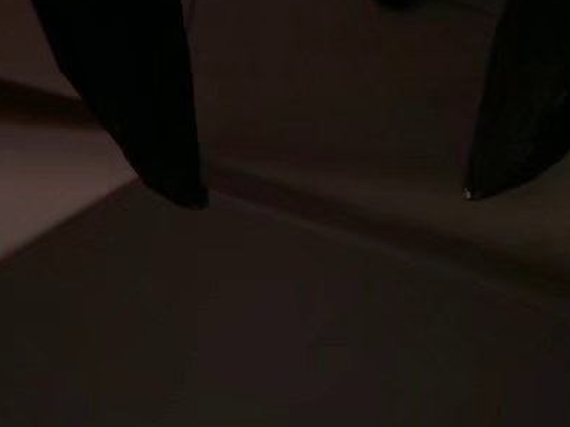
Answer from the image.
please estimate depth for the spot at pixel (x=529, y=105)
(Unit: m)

Close to 0.08 meters.

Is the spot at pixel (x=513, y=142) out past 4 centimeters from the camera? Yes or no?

Yes.

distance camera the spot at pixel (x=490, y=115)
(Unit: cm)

Maybe 10 centimeters.

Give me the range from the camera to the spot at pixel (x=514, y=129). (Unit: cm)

Close to 9 centimeters.

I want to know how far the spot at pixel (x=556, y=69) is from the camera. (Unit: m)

The depth is 0.08 meters.

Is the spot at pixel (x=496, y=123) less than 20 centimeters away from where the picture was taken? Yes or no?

Yes.

